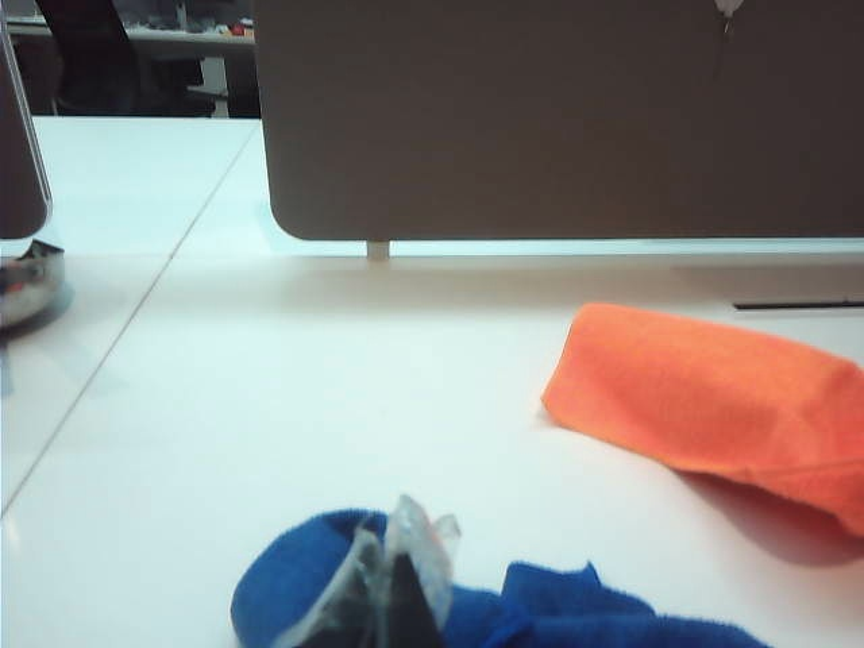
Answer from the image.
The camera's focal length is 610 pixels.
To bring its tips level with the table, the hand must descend 6.4 inches.
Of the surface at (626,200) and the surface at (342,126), the surface at (342,126) is higher.
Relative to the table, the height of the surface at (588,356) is 1.4 inches.
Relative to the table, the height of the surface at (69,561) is 0.0 inches.
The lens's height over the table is 9.5 inches.
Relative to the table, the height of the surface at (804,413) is 2.4 inches.
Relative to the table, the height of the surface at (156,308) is 0.0 inches.
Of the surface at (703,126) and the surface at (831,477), the surface at (703,126) is higher.
